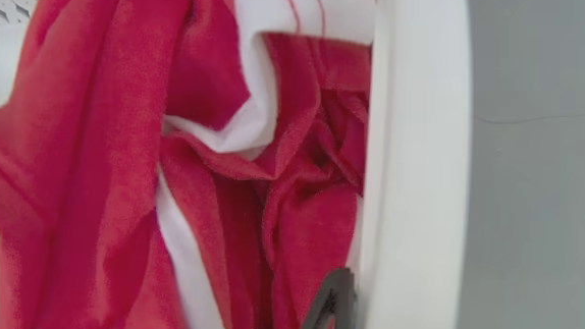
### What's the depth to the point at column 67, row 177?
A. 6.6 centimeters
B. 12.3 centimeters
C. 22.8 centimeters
B.

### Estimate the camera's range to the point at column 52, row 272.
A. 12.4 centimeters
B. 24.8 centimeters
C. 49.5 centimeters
A.

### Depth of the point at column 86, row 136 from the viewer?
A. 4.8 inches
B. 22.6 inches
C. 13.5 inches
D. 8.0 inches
A.

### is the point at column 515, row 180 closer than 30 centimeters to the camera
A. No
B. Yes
B.

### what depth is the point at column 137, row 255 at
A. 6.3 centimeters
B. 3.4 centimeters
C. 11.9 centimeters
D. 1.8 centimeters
C.

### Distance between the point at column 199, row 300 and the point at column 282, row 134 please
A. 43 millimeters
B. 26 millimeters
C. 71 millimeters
A.

